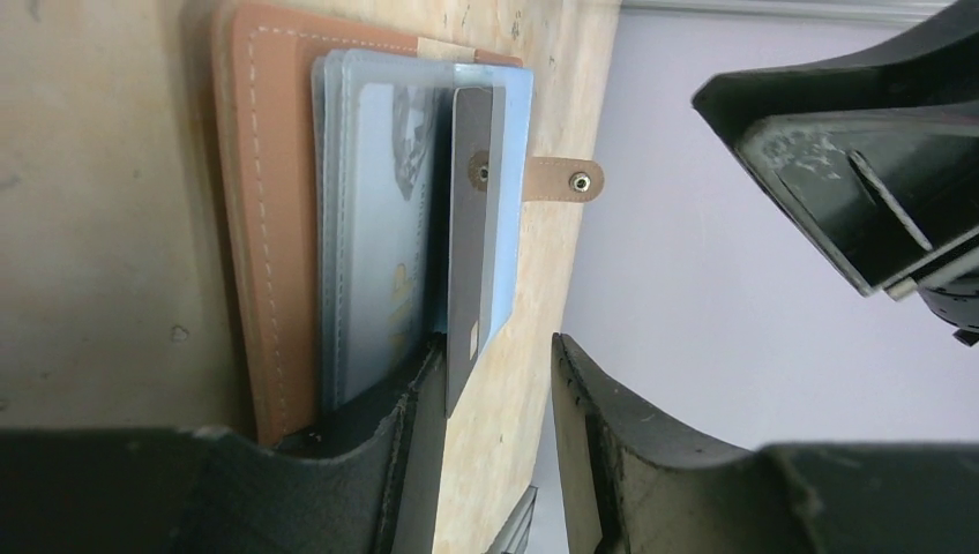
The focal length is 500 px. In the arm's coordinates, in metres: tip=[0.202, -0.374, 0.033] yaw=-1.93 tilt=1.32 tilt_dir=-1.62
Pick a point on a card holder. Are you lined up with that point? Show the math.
Card holder: pixel (270, 40)
Where the gripper would land if lowered vertically: (479, 338)
Error right in the picture ≈ -0.045 m
Error up in the picture ≈ 0.087 m
Picture right, in the arm's axes = (cos(yaw), sin(yaw)) = (cos(-1.93), sin(-1.93)) = (-0.352, -0.936)
Picture up, in the arm's axes = (-sin(yaw), cos(yaw)) = (0.936, -0.352)
Move = error right * picture right + error up * picture up = -0.045 * (-0.352, -0.936) + 0.087 * (0.936, -0.352) = (0.097, 0.011) m
New position = tip + move = (0.202, -0.374) + (0.097, 0.011) = (0.299, -0.363) m
Distance to move = sqrt(0.097^2 + 0.011^2) = 0.098 m
Lined up (within 0.02 m)? 0.098 >= 0.02, so no
